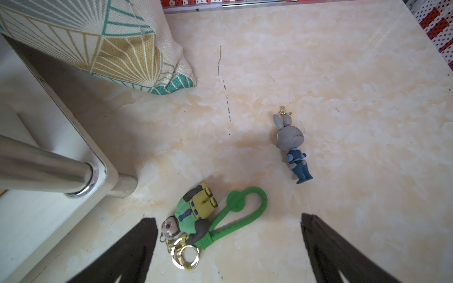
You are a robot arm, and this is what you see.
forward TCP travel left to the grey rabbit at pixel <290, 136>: 10.9 centimetres
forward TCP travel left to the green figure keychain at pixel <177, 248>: 4.2 centimetres
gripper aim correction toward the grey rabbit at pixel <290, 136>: right: 7.3 centimetres and up: 0.6 centimetres
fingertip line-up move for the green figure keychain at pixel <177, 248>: left: 5.7 centimetres and down: 8.9 centimetres
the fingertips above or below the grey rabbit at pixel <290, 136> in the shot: below
